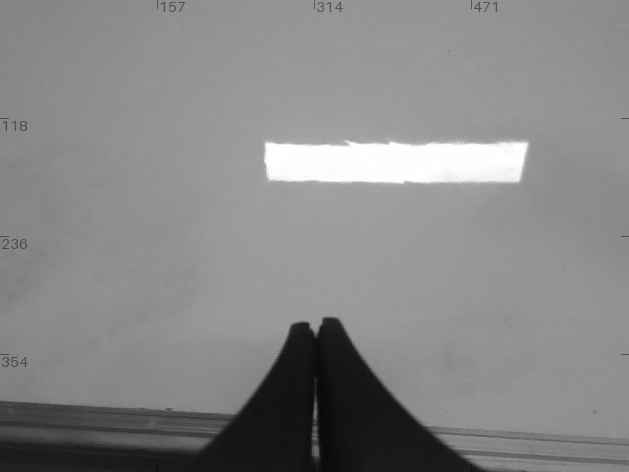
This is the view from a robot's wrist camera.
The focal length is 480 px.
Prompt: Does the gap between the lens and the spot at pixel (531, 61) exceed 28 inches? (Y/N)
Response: N

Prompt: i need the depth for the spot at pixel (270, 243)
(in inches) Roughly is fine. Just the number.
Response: 11

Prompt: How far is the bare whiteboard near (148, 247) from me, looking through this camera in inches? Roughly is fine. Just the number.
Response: 11

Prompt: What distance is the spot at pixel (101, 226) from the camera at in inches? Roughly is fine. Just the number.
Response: 11

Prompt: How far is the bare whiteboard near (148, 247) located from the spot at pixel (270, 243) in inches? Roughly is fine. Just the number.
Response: 3

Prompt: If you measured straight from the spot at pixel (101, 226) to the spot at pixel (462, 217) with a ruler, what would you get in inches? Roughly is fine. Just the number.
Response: 8

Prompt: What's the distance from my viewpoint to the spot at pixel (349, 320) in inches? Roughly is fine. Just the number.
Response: 10

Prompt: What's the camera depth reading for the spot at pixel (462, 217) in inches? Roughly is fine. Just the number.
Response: 11

